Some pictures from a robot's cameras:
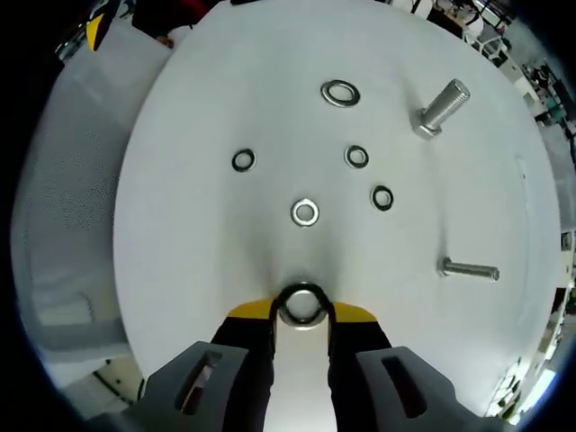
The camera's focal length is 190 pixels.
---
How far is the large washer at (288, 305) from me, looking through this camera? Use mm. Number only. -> 118
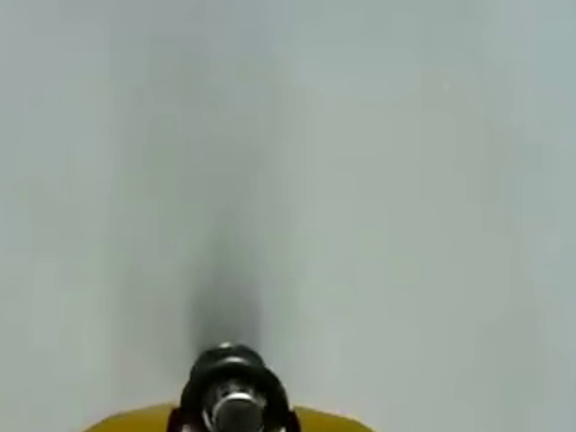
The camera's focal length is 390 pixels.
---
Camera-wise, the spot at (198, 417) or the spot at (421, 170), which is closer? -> spot at (198, 417)
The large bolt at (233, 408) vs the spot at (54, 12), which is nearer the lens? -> large bolt at (233, 408)
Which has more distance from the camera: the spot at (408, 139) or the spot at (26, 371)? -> spot at (408, 139)
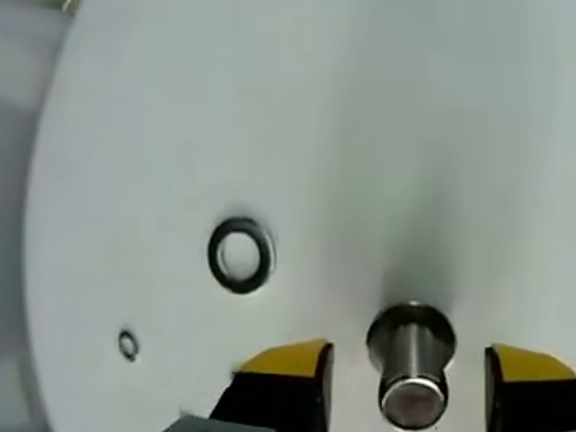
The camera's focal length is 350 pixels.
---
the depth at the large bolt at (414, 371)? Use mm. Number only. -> 81
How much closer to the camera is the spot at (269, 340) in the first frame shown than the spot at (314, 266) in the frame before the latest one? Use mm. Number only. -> 123
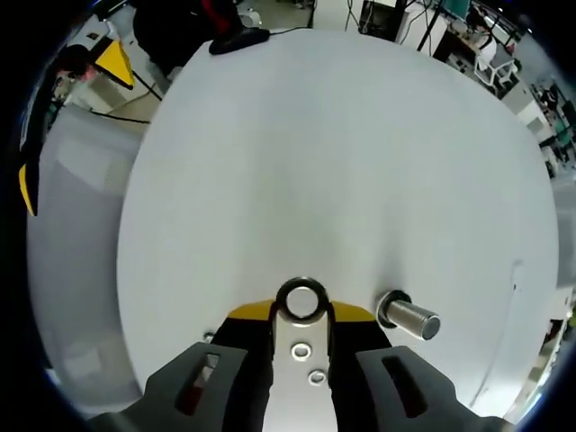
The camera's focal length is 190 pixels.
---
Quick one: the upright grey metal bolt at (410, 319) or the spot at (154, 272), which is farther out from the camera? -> spot at (154, 272)
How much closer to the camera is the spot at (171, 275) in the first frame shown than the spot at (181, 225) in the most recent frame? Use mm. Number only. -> 41
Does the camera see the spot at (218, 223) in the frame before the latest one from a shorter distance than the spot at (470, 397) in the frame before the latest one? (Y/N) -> N
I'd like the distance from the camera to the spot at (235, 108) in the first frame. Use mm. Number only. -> 136
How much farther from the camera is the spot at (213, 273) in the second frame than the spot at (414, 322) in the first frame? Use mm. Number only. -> 64
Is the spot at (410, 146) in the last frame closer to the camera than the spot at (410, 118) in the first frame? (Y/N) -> N
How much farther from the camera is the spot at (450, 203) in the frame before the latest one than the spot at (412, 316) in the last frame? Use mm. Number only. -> 41
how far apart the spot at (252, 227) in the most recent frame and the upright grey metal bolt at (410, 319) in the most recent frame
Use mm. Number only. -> 139
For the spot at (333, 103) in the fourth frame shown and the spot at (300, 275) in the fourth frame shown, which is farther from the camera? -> spot at (333, 103) in the fourth frame shown
